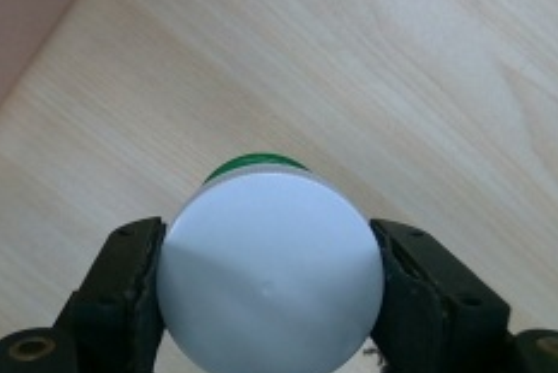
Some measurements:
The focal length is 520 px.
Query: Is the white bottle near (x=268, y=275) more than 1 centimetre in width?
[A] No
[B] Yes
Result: [B]
